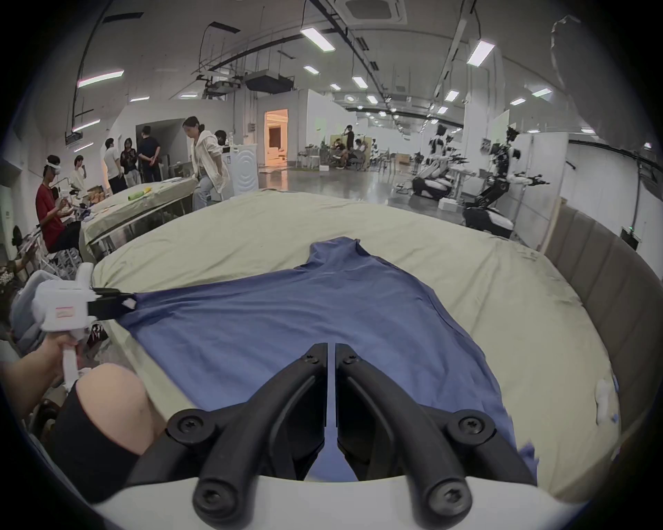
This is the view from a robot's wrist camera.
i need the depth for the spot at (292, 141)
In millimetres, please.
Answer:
Approximately 6424 millimetres.
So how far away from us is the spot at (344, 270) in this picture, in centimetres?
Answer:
Approximately 47.6 centimetres.
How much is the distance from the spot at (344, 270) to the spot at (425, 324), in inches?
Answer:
Approximately 8.9 inches.
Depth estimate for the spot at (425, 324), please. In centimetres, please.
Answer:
Approximately 33.7 centimetres.
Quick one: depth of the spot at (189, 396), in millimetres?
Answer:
Approximately 189 millimetres.
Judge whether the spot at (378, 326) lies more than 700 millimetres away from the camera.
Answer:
No.
